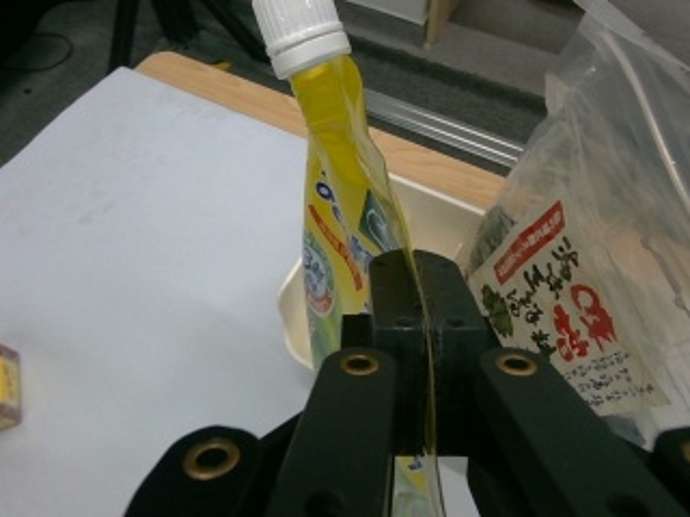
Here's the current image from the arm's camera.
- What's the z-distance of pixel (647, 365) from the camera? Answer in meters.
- 0.178 meters
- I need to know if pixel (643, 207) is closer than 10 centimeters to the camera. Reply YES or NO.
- NO
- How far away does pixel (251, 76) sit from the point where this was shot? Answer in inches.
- 55.2 inches
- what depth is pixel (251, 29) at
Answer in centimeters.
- 154.3 centimeters
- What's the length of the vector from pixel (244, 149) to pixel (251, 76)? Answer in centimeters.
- 103.1 centimeters
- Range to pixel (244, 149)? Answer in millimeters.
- 482 millimeters
